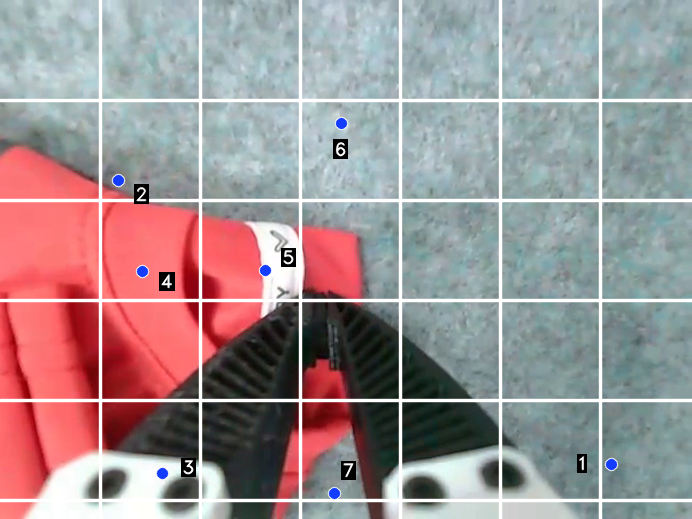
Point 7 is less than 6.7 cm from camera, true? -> nope
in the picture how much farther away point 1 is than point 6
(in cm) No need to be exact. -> The gap is 3 cm.
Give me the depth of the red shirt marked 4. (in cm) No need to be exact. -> 12 cm.
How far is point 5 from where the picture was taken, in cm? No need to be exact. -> Looks like 12 cm.
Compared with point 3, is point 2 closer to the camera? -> nope
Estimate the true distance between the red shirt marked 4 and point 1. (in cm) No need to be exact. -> approx 14 cm
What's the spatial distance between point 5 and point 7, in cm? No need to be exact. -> The distance is about 7 cm.
